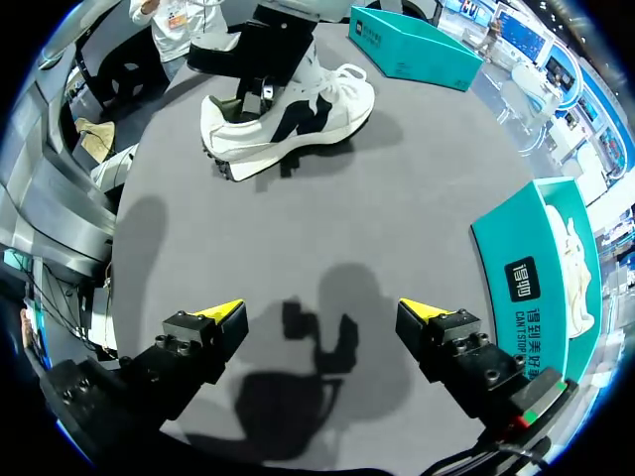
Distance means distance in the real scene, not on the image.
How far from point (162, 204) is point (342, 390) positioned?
371 mm

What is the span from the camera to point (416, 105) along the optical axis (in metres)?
0.37

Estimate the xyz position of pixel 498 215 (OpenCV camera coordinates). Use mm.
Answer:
(255, -19, 225)

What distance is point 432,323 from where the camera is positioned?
0.07 m

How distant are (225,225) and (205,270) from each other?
6.5 cm

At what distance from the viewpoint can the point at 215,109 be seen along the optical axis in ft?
0.71

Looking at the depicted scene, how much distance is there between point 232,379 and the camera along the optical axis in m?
0.19

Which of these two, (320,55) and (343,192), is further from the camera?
(320,55)

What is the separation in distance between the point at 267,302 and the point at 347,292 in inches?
3.73

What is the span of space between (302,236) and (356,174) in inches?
4.80

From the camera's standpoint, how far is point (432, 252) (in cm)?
25.8

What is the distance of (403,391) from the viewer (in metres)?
0.19

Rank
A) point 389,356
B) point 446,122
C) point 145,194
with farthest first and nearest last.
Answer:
point 446,122
point 145,194
point 389,356

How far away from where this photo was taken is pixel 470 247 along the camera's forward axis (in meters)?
0.26

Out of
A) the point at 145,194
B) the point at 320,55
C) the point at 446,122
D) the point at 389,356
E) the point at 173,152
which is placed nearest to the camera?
the point at 389,356

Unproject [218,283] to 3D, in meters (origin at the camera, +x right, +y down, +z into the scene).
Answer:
(-0.128, 0.067, 0.233)

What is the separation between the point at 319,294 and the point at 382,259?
8.8cm

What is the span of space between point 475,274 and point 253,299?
311 mm

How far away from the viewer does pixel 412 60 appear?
1.174 feet

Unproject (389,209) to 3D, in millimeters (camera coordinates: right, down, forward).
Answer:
(92, -26, 278)

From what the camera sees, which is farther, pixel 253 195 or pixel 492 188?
pixel 492 188

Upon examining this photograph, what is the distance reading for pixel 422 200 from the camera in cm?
28.6

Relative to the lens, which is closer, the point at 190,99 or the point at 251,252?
the point at 251,252
